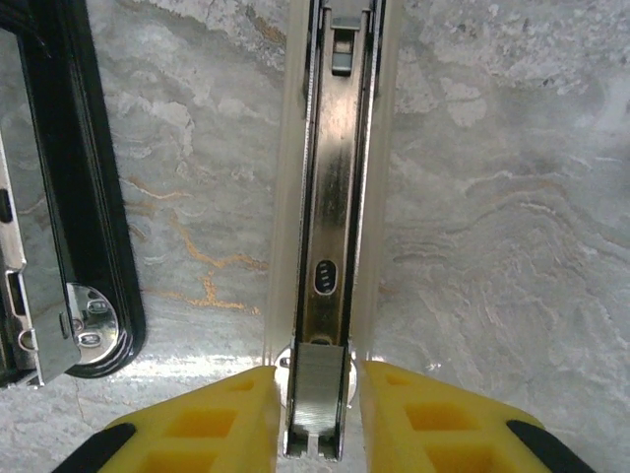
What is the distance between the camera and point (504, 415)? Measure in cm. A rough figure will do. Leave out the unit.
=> 7
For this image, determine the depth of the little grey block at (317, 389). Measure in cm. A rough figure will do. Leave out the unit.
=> 10
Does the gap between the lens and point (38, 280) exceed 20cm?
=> No
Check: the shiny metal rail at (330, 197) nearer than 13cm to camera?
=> Yes
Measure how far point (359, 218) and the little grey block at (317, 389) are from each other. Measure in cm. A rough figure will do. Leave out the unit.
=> 5
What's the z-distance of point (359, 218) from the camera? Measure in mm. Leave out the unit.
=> 97
